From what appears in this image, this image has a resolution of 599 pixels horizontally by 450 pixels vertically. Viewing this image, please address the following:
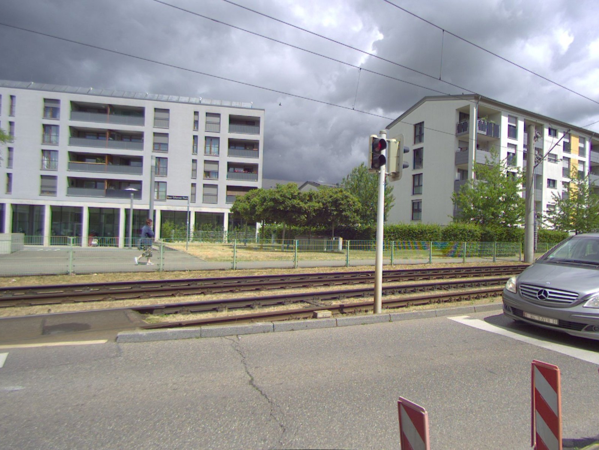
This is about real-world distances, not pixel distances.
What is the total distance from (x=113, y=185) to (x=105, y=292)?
4190cm

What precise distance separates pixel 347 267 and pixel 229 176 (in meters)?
32.9

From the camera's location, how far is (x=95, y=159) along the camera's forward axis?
44.1 meters

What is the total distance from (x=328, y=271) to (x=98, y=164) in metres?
40.1

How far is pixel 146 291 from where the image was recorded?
882cm

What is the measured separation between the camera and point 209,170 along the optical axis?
4554 centimetres

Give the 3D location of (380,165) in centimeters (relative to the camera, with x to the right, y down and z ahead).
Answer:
(144, -100, 647)

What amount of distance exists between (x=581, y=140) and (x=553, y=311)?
49.7 m

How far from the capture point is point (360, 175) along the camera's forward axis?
3124 cm

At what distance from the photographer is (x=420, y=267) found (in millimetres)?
15410

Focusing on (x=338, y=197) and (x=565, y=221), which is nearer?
(x=338, y=197)

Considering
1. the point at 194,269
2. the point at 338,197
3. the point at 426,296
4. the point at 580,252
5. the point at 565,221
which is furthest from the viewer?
the point at 565,221

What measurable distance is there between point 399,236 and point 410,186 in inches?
527

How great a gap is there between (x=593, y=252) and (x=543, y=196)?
1518 inches

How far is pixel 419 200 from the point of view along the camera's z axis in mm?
39525

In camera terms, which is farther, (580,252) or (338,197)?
(338,197)

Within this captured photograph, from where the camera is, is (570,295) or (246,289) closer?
(570,295)

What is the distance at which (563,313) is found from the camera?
495 centimetres

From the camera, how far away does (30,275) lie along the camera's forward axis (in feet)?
35.5

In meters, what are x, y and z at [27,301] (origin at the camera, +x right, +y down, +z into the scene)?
(-5.42, 1.47, 7.60)

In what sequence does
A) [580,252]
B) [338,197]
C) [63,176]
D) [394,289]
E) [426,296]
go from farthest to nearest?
[63,176] → [338,197] → [394,289] → [426,296] → [580,252]

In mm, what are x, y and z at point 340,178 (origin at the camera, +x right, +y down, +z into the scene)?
(3443, -3751, 30761)

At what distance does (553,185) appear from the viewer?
40368 millimetres
